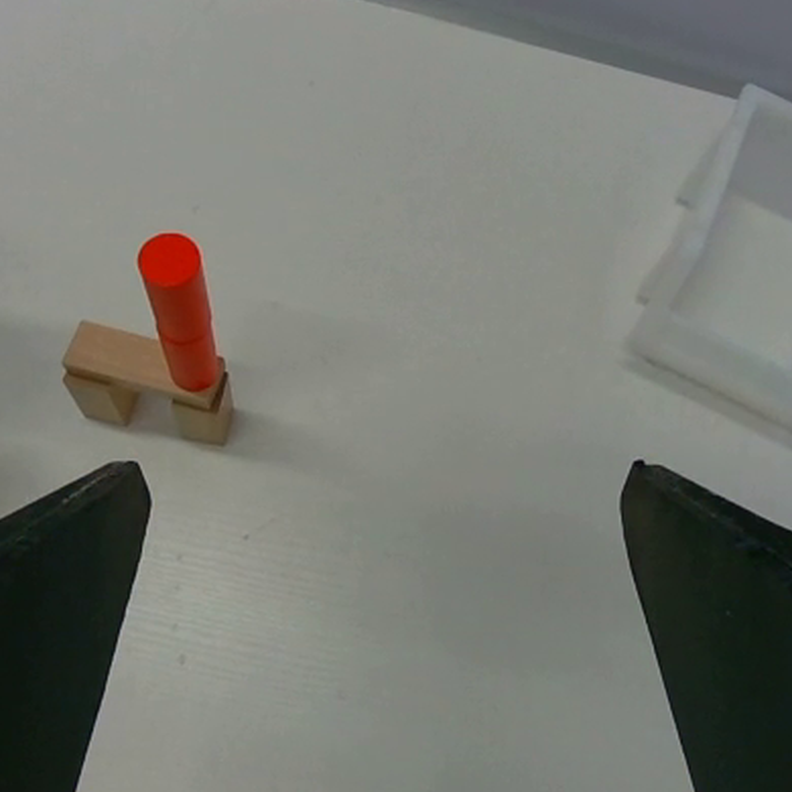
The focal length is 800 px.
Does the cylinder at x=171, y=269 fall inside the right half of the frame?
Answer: No.
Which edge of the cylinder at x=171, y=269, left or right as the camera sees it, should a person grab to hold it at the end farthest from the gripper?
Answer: Left.
